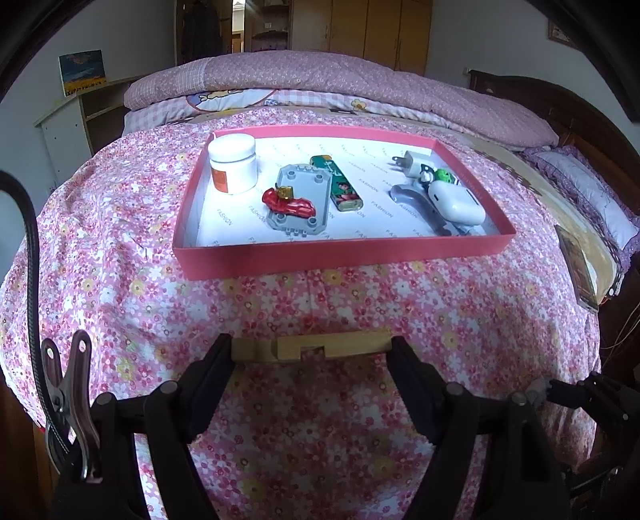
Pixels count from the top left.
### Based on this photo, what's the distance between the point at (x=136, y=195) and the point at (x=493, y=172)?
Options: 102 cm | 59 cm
59 cm

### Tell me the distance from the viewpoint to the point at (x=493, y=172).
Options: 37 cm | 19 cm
37 cm

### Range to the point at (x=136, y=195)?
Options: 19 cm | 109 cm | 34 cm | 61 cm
19 cm

